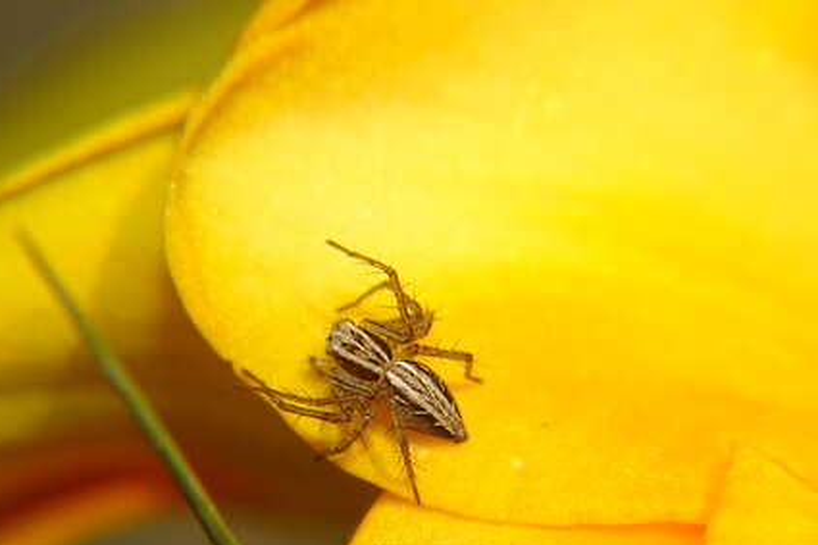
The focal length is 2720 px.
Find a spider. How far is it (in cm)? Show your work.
Location: (380, 374)
Opposite edges: (328, 241), (420, 503)
Size in pixels = sqrt((420 - 328)^2 + (503 - 241)^2) = 278 px
Actual size: about 1.2 cm
Distance = focal length * actual size / size in pixels = 2720 * 1.2 / 278 = 11.7 cm
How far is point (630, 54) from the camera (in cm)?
12.1
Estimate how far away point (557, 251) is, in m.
0.119
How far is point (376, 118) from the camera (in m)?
0.119
